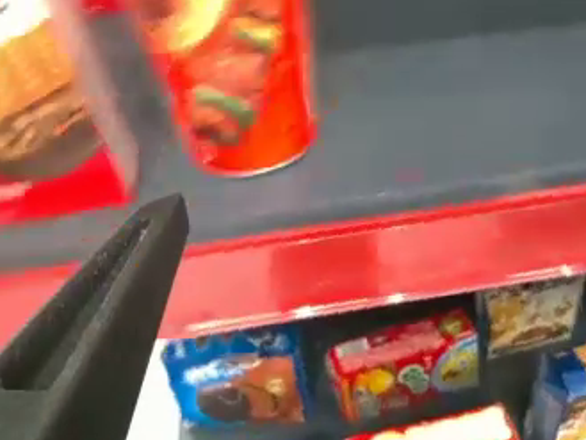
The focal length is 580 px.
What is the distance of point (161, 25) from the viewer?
239 millimetres

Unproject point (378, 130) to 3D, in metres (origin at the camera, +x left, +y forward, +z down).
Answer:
(-0.044, 0.294, -0.045)

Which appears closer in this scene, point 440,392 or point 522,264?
point 522,264

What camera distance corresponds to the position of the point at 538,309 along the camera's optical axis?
24.43 inches

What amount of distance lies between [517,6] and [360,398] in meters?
0.411

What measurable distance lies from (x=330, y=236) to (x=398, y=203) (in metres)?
0.034

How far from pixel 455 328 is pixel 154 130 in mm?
404

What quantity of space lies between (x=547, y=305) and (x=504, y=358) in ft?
0.290

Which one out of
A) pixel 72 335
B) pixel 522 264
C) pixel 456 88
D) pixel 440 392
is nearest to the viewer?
pixel 72 335

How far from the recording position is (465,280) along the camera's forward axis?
259mm

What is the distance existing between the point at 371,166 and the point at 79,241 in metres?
0.135

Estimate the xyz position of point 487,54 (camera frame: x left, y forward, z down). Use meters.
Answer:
(-0.114, 0.335, -0.097)

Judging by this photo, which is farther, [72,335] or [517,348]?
[517,348]

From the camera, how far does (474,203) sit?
0.254 metres

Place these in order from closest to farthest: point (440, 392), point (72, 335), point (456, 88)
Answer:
point (72, 335) → point (456, 88) → point (440, 392)

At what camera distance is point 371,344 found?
60.3cm

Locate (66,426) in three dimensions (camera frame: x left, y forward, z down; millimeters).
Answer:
(30, 80, 28)

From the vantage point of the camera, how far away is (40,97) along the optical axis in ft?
0.788

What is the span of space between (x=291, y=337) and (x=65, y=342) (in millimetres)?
531

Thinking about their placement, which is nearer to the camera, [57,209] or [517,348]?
[57,209]

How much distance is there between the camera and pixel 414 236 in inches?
9.92

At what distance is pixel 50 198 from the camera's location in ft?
0.896

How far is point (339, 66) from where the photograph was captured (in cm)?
34.5
